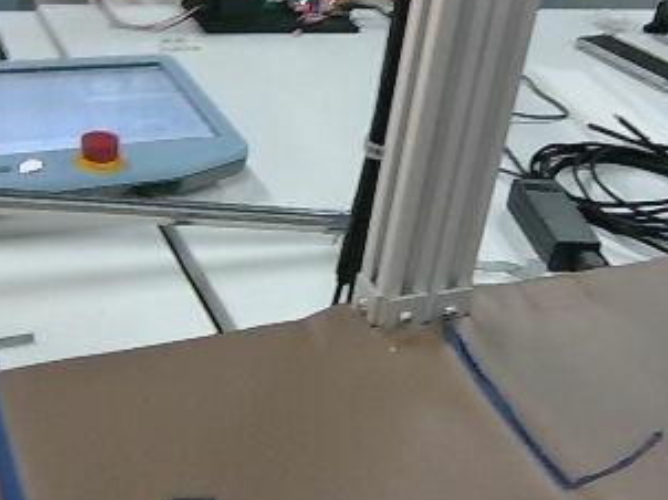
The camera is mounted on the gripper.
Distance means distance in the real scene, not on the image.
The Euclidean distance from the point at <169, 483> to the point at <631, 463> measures 24 centimeters.
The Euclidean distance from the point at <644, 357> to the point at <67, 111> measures 52 centimeters.
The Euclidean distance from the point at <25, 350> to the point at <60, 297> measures 6 centimeters.
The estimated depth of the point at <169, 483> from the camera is 49 centimeters.
